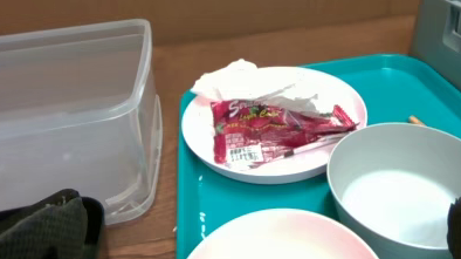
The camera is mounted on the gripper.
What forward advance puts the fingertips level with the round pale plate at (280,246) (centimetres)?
The axial distance from the jaws to the round pale plate at (280,246) is 10.1 cm.
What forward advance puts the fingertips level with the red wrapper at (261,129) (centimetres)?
The axial distance from the jaws to the red wrapper at (261,129) is 22.1 cm.
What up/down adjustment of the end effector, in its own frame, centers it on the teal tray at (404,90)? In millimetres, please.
The gripper's vertical error to the teal tray at (404,90), expressed in its own frame, is 140 mm down.
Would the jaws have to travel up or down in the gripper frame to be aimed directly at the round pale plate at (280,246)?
In the gripper frame, pointing straight at the round pale plate at (280,246) requires the gripper to move down.
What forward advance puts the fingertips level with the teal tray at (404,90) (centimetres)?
The axial distance from the jaws to the teal tray at (404,90) is 32.4 cm.
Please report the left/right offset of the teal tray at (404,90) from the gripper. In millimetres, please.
The left-right offset of the teal tray at (404,90) with respect to the end effector is 159 mm to the right.
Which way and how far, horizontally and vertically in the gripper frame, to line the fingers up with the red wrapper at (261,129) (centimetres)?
In the gripper's own frame, pointing the fingers straight at the red wrapper at (261,129) calls for a shift of 0.7 cm to the left and 12.5 cm down.
